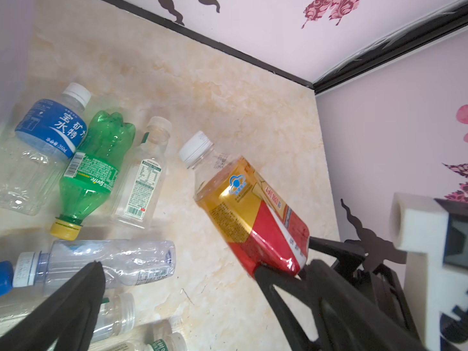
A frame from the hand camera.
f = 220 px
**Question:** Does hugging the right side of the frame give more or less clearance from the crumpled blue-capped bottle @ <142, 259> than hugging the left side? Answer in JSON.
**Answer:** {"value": "more"}

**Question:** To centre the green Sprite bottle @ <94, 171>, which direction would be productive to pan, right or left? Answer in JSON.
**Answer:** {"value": "left"}

